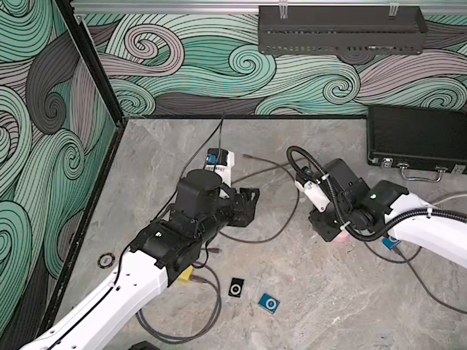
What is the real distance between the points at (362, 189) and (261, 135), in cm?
57.4
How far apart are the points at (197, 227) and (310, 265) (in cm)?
42.0
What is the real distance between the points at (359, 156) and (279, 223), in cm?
33.4
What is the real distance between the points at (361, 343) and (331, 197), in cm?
35.9
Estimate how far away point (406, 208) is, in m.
0.571
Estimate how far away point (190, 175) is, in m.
0.606
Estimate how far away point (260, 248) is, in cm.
94.4
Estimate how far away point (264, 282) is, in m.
0.891
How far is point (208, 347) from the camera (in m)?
0.804
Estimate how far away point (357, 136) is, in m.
1.194
